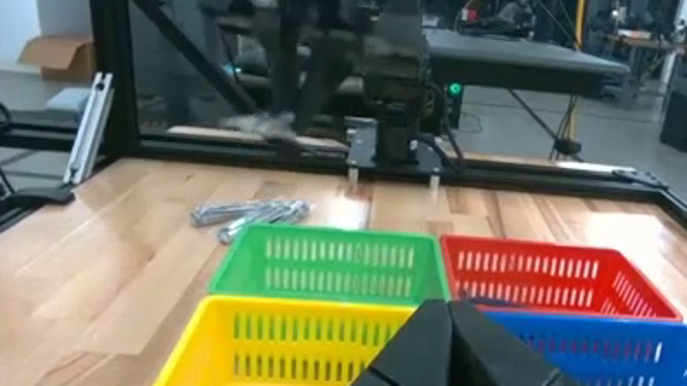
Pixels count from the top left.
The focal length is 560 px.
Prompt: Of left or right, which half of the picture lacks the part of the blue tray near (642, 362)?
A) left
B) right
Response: A)

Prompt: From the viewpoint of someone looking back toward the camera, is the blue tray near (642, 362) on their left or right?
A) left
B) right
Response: A)

